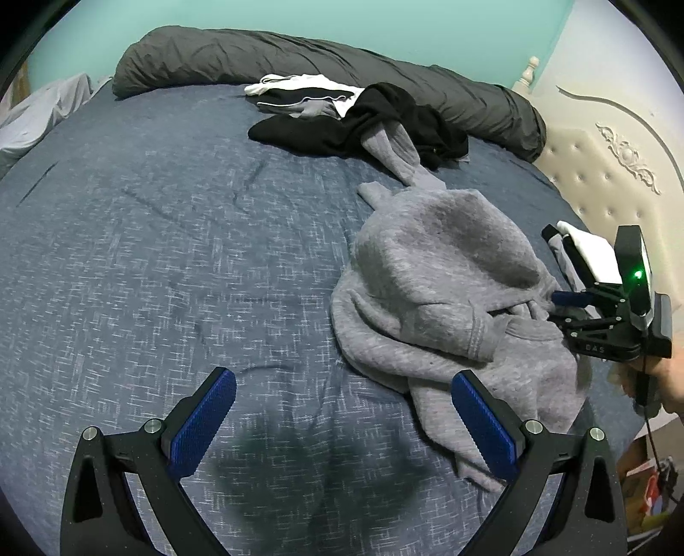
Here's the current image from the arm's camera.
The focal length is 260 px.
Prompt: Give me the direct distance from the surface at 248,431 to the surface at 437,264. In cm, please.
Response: 20.0 centimetres

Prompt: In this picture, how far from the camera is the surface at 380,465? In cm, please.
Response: 18.3 centimetres

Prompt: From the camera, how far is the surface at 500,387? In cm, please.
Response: 16.9 centimetres

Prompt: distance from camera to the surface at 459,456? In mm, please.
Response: 180 millimetres

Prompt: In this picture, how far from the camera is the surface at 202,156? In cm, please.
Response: 32.7 centimetres

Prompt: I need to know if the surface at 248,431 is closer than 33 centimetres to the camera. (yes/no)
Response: Yes

